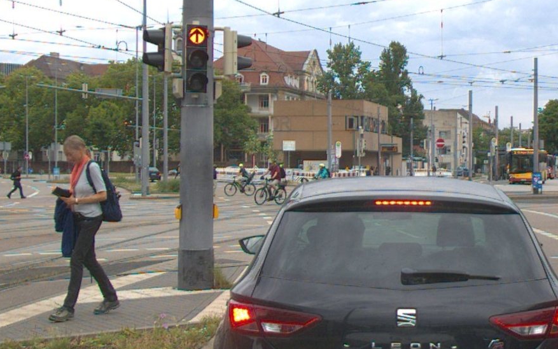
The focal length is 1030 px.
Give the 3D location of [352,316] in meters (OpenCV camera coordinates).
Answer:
(0.30, 0.56, 4.22)

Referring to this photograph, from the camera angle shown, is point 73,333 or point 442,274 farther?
point 73,333

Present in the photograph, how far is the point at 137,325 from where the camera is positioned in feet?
33.5

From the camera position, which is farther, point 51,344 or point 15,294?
point 15,294

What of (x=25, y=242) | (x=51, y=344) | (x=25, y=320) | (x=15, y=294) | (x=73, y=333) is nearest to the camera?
(x=51, y=344)

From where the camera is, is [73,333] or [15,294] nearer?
[73,333]

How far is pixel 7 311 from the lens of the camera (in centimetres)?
1184

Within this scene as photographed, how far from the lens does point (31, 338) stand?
29.6ft

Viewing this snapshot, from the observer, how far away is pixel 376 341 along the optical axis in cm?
412

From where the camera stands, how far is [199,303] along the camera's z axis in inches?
465

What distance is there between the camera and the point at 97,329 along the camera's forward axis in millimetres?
10002

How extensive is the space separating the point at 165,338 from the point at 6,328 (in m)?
2.22

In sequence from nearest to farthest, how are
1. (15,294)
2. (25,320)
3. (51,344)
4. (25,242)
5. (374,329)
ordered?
1. (374,329)
2. (51,344)
3. (25,320)
4. (15,294)
5. (25,242)

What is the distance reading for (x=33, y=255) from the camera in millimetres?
19748

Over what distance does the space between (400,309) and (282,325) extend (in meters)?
0.50

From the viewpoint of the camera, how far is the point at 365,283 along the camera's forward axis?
416 cm

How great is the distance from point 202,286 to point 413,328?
9068mm

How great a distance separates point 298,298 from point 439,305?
1.96ft

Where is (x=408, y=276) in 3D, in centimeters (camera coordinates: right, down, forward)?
(53, 39, 414)

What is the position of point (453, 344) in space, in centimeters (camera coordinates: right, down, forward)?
(70, 65, 410)

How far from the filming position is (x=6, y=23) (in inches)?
1163

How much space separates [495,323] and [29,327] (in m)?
7.06

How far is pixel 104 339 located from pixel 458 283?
5085 mm
